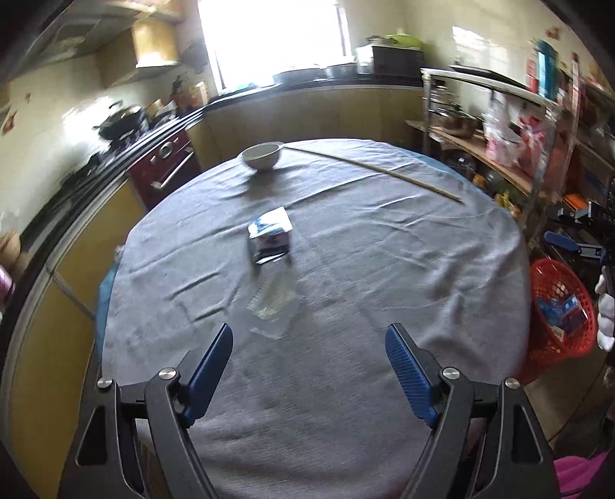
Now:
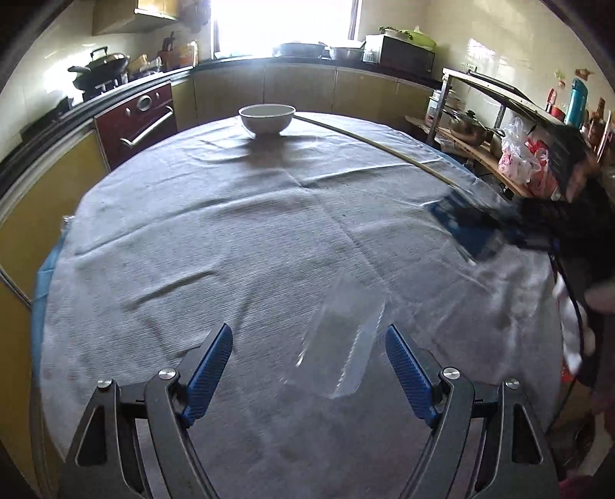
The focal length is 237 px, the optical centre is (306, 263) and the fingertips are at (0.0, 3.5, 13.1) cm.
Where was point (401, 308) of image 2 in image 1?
[333, 286]
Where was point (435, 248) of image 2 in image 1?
[378, 240]
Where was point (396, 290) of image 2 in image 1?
[333, 274]
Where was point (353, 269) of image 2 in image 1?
[304, 262]
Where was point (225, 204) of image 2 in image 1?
[229, 230]
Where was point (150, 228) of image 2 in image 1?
[180, 250]
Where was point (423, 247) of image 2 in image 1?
[366, 241]
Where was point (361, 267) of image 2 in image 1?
[310, 261]
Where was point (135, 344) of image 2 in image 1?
[171, 317]
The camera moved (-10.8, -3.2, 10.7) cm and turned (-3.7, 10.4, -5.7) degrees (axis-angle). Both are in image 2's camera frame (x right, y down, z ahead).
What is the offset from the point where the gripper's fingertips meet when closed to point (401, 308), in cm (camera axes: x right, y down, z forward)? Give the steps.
In image 1: (333, 286)
Lens distortion: small
With the camera's turn undone = (333, 286) rotated by (3.7, -10.4, 5.7) degrees = (288, 271)
Parallax in x = 288 - 401 = -113 px
Pixels from centre = 288 - 306 = -18 px
Depth = (focal length * move right - pixels from centre * move ahead) / parallax = (237 * (-10.8) - (-18) * 10.7) / (-113) = (-2559.6 - (-192.6)) / (-113) = -2367 / (-113) = 20.9 cm
Right of the camera: about 9.0 cm
Down from the camera: about 4.3 cm
From the fingertips = (right, down, depth) - fingertips = (9.0, 4.3, 20.9) - (0.0, 3.5, 13.1) = (9.0, 0.8, 7.8) cm
If I closed now, would that point be between the fingertips? no
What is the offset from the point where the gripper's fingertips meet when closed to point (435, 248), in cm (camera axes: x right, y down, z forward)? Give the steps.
In image 1: (378, 240)
Lens distortion: too large to triangulate
Estimated depth: about 26.0 cm
Right of the camera: about 15.9 cm
Down from the camera: about -1.9 cm
From the fingertips = (right, down, depth) - fingertips = (15.9, -1.9, 26.0) - (0.0, 3.5, 13.1) = (15.9, -5.4, 12.9) cm
If I closed now, would that point be between the fingertips? no
